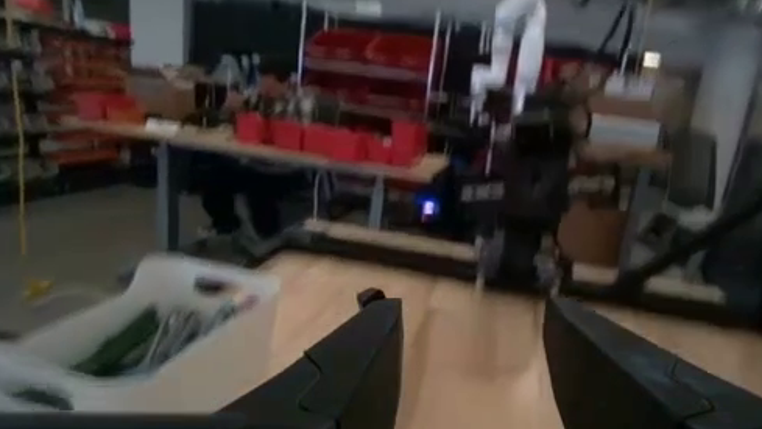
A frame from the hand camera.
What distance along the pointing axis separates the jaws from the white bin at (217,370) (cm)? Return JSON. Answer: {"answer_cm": 22.4}
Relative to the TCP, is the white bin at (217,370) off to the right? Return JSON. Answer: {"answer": false}
